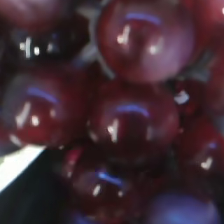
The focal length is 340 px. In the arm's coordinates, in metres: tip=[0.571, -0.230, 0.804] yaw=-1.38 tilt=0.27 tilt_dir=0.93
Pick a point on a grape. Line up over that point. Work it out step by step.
Grape: at (136, 66)
Where the gripper would land: (126, 152)
Error right in the picture ≈ 0.008 m
Error up in the picture ≈ 0.037 m
Picture right, in the arm's axes = (cos(yaw), sin(yaw)) = (cos(-1.38), sin(-1.38)) = (0.190, -0.982)
Picture up, in the arm's axes = (-sin(yaw), cos(yaw)) = (0.982, 0.190)
Move = error right · picture right + error up · picture up = 0.008 · (0.190, -0.982) + 0.037 · (0.982, 0.190) = (0.038, -0.001) m
Target = tip + move = (0.571, -0.230) + (0.038, -0.001) = (0.609, -0.231) m
Distance to move = √(0.038² + (-0.001)²) = 0.038 m
Lined up to begin with (within 0.02 m)? 0.038 ≥ 0.02, so no
